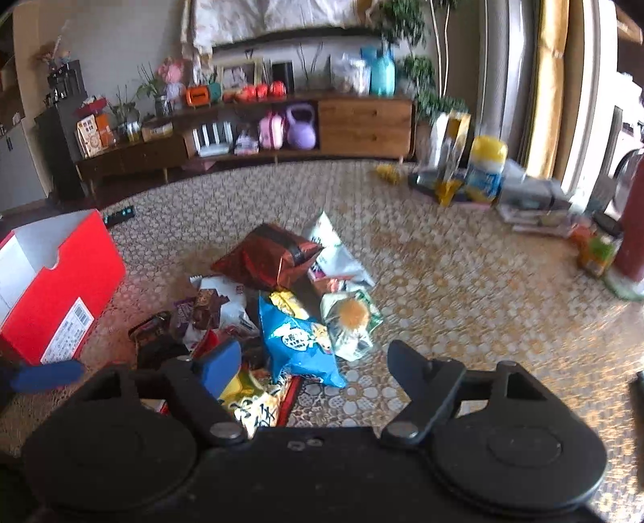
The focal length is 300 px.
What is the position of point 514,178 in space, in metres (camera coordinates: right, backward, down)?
(0.354, -0.430, -0.170)

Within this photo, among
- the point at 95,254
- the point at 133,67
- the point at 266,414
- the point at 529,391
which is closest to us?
the point at 529,391

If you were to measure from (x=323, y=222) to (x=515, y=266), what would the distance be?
0.26m

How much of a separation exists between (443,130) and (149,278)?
156.8 centimetres

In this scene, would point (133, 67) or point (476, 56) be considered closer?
point (476, 56)

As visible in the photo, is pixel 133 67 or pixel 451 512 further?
pixel 133 67

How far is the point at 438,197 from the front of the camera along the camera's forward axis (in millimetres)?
471

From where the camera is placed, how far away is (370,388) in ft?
0.78

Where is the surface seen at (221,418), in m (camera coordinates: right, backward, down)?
(-0.021, -0.060, 0.033)

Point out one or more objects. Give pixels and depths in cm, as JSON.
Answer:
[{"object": "red box", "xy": [60, 289], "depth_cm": 24.8}, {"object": "dark red foil bag", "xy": [270, 257], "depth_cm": 27.0}, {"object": "green-and-white bag", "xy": [350, 322], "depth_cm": 25.4}, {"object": "blue bag", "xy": [298, 342], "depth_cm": 20.8}]

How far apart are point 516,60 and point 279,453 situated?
1.75 meters

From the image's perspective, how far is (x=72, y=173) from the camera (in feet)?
5.97

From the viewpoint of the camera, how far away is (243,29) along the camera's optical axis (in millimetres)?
1337

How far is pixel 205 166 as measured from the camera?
6.364ft

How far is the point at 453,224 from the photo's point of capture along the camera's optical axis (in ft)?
1.36

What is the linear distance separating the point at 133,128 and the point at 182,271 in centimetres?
201.9

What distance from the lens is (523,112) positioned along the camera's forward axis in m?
1.12

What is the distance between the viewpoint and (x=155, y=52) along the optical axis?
147.4 centimetres
